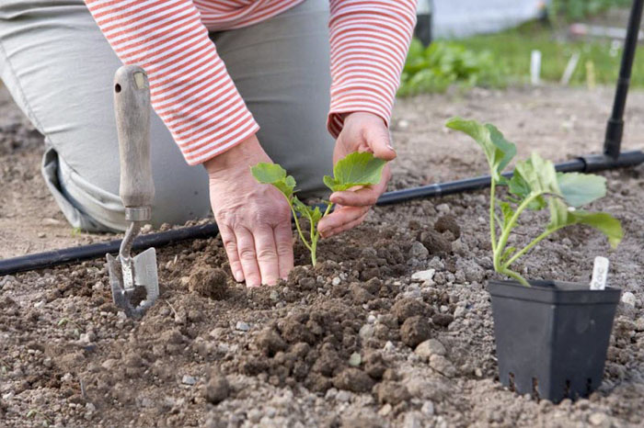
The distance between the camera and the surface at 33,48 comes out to 60.6 inches.
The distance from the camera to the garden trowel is 44.1 inches.
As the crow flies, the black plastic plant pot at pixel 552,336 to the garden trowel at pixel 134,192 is 16.5 inches.
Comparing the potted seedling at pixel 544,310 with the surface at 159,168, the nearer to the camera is the potted seedling at pixel 544,310.
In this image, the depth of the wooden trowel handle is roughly 43.8 inches.
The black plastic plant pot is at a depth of 38.1 inches.
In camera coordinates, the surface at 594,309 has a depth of 38.2 inches.
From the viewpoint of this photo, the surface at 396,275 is 47.9 inches away.
